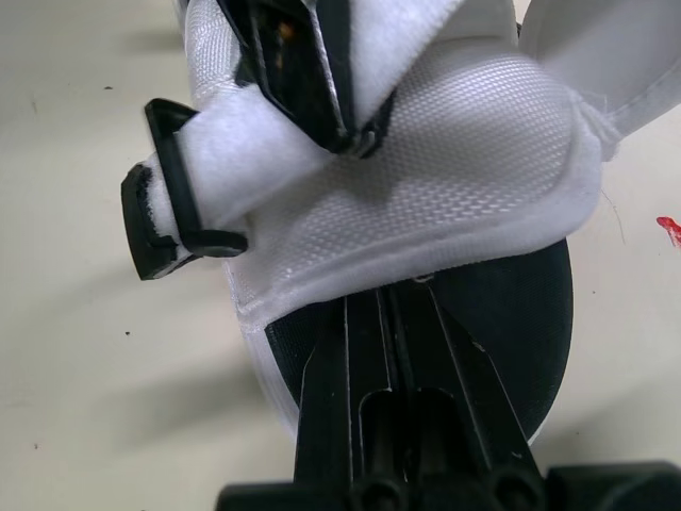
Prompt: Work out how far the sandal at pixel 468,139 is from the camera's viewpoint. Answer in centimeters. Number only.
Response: 7.2

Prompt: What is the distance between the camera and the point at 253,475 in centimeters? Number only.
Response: 9.6

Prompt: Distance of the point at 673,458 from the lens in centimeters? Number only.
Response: 11.4

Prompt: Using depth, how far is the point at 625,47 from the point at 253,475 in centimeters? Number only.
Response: 12.2

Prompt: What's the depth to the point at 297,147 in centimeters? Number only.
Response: 6.6

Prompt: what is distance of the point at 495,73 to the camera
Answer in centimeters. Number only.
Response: 7.7

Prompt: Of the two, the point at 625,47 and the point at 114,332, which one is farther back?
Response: point at 114,332

